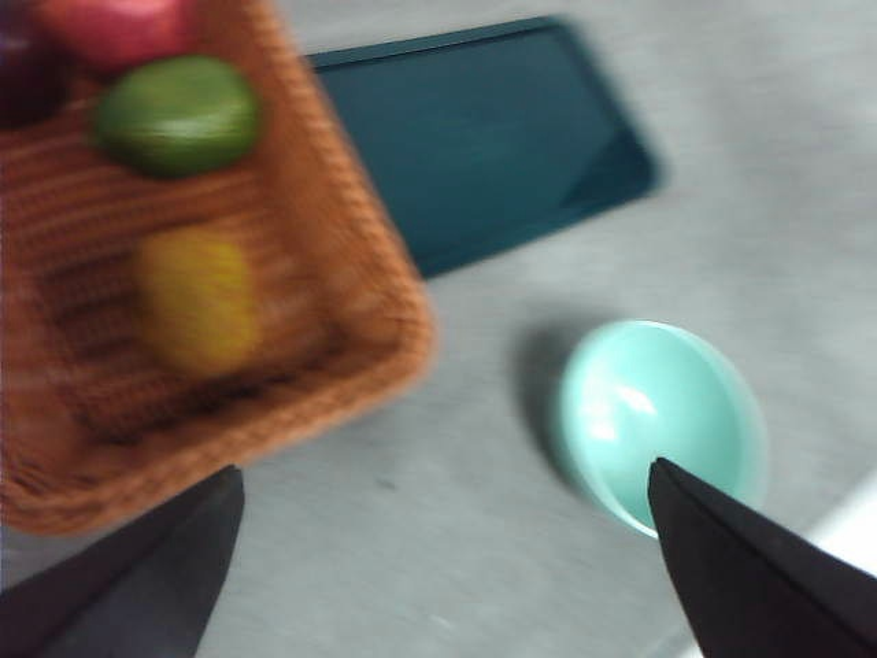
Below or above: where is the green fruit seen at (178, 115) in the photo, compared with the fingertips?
Above.
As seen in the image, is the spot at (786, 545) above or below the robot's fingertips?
Below.
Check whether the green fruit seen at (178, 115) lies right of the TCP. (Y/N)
N.
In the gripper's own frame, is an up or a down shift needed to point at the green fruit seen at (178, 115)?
Up.
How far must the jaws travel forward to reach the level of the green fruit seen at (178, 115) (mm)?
Approx. 211mm.
